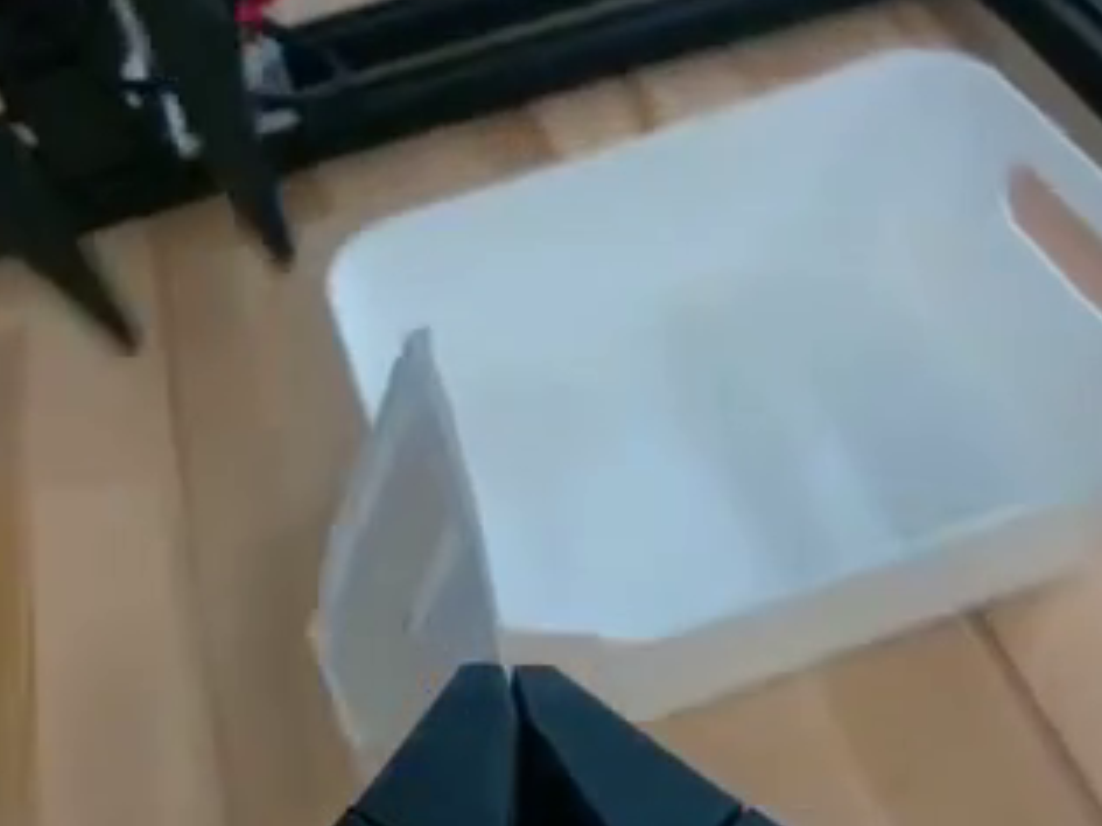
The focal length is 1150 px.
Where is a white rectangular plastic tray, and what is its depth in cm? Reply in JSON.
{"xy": [774, 414], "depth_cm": 35.2}
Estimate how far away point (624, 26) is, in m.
0.460
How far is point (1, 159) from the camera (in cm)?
16.9
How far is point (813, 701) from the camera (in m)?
0.305
